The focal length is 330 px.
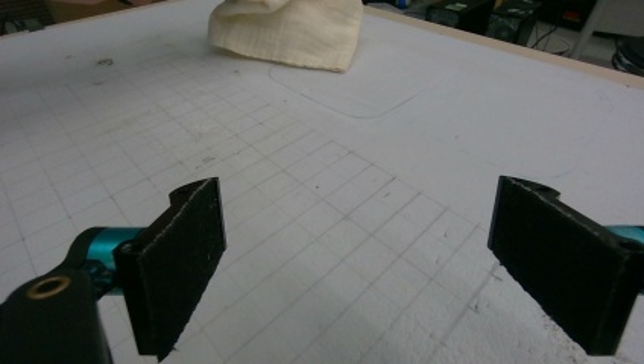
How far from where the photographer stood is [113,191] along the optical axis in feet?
0.699

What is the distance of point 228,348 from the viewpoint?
14.0cm

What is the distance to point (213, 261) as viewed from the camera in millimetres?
94

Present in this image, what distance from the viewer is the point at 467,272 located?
166 mm

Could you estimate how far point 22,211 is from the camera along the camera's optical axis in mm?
201

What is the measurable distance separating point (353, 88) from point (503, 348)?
23.8 centimetres

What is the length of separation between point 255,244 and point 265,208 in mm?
27

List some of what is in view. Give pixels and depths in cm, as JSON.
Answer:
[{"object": "cloth", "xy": [292, 26], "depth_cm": 34.5}]

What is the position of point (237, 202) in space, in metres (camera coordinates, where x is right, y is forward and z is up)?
(-0.052, 0.203, -0.013)

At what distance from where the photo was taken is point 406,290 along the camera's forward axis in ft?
0.522

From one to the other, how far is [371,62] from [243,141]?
0.590 feet

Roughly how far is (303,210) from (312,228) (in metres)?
0.015

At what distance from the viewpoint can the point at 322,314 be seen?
0.151 metres

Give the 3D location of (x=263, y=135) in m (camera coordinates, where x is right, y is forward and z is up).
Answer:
(-0.045, 0.255, 0.035)

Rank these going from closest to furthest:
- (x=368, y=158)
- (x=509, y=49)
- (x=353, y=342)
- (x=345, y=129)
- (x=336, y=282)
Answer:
(x=353, y=342), (x=336, y=282), (x=368, y=158), (x=345, y=129), (x=509, y=49)

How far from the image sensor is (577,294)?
70mm

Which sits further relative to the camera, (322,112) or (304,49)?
(304,49)

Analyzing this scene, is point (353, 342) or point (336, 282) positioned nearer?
point (353, 342)
